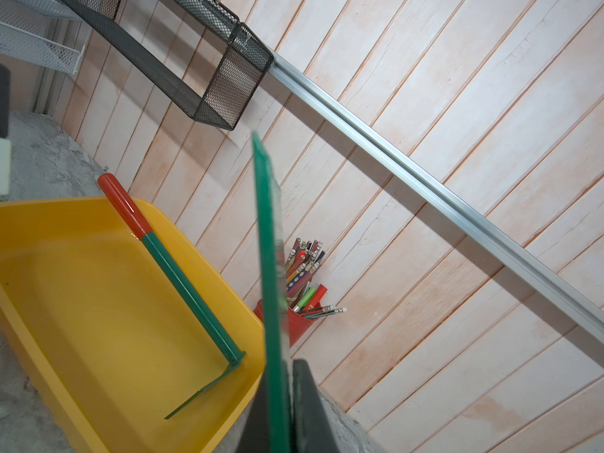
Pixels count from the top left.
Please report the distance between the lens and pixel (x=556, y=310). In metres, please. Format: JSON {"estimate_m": 0.417}
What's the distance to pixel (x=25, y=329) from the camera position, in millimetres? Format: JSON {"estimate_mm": 243}
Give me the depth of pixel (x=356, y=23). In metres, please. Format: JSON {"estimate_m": 0.439}
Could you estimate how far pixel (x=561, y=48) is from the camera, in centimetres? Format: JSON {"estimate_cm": 37.4}
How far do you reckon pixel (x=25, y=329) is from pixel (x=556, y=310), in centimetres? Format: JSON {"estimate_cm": 63.4}
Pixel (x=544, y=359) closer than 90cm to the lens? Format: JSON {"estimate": true}
